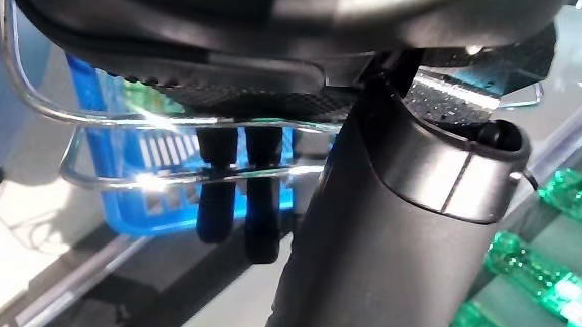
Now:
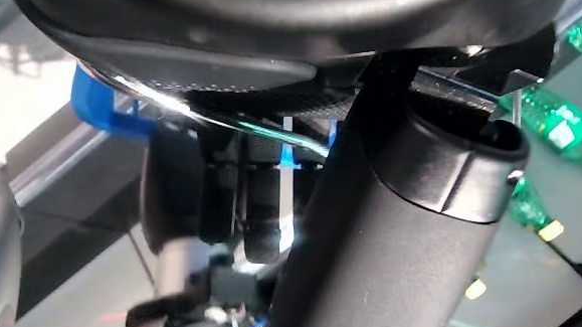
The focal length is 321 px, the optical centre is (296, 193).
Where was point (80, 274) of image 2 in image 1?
out of view
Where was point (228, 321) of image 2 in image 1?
out of view
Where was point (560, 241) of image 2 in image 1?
out of view
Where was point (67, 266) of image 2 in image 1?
out of view
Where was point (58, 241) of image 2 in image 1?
out of view
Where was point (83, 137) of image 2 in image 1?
[102, 260]
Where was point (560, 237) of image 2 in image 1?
out of view
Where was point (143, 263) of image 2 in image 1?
out of view
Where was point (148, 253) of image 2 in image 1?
out of view
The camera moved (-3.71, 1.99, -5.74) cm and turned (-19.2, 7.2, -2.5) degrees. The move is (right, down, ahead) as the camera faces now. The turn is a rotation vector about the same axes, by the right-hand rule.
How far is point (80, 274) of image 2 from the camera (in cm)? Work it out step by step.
In image 1: out of view, so can't triangulate
Estimated depth ≈ 90.3 cm
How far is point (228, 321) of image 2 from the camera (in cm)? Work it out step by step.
In image 1: out of view, so can't triangulate
Estimated depth ≈ 21.0 cm
